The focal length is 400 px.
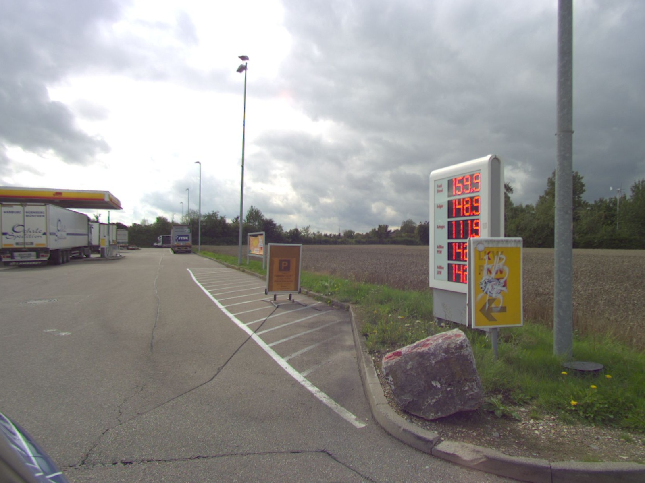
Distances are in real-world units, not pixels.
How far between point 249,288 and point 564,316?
9853mm

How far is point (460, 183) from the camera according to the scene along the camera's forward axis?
6152 mm

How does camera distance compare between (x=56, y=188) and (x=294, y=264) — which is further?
(x=56, y=188)

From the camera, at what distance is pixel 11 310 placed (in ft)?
31.0

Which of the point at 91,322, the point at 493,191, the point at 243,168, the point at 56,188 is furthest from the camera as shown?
the point at 56,188

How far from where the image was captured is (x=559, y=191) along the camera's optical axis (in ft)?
14.7

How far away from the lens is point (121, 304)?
10.1 meters

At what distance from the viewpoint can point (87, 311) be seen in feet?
29.5

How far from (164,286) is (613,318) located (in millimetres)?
12941

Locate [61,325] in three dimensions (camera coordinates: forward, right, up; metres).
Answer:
(7.66, -4.80, -1.50)

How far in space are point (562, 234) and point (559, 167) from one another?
747 mm

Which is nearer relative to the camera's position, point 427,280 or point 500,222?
point 500,222

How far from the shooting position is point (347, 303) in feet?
31.5

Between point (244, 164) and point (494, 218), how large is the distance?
21.4 m

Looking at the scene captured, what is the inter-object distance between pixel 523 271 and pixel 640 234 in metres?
63.0

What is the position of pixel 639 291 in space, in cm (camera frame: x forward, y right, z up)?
(809, 659, -101)

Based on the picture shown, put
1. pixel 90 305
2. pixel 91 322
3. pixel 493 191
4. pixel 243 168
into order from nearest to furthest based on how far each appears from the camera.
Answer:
pixel 493 191
pixel 91 322
pixel 90 305
pixel 243 168

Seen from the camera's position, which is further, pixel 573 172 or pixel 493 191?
pixel 493 191

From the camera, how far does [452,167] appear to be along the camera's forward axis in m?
6.30

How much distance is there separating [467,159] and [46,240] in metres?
28.5

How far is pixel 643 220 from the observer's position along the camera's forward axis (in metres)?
51.7

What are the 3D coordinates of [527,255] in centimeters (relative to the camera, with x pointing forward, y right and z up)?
(447, 233, -15)

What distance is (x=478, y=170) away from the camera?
576cm
